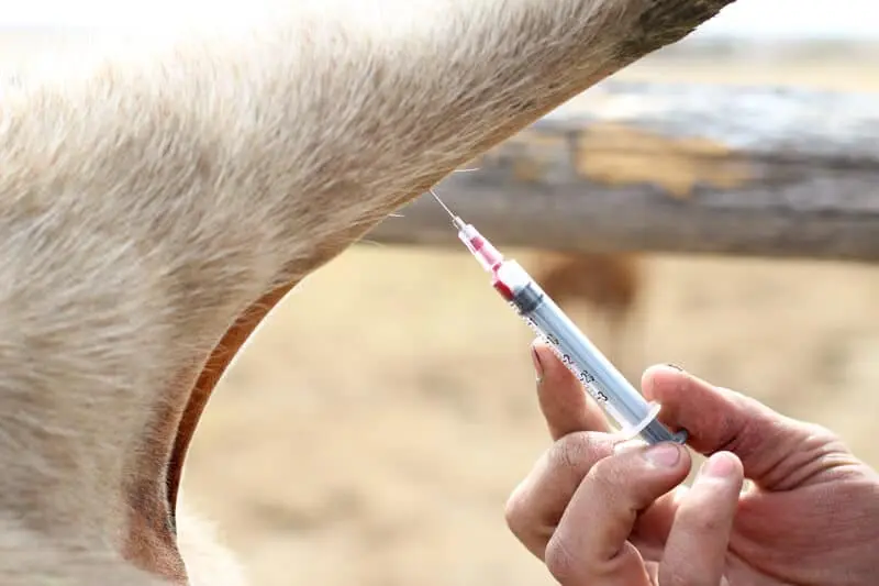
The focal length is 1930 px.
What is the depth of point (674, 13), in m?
0.52
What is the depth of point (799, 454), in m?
0.69
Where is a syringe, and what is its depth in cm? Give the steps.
Location: (567, 341)
Opposite edges: (431, 191), (677, 442)
Apparent size = sqrt((677 - 431)^2 + (442 - 191)^2) = 351 px
Physical size: about 11.5 cm
Distance from the camera = focal length * physical size / apparent size = 1930 * 11.5 / 351 = 63.2 cm
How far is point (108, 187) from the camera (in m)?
0.48
